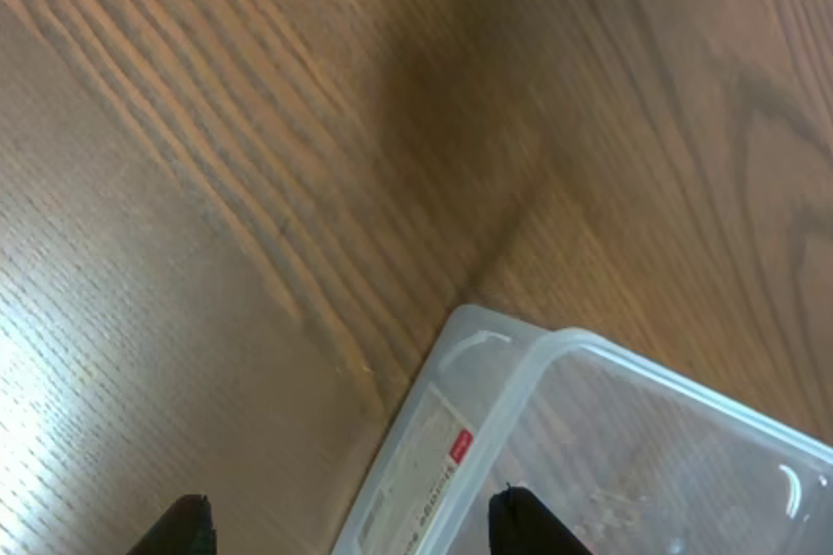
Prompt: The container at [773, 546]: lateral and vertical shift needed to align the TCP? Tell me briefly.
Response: Shift it 0.252 meters to the right and 0.251 meters down.

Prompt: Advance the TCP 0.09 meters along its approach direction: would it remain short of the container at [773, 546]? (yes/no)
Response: Yes

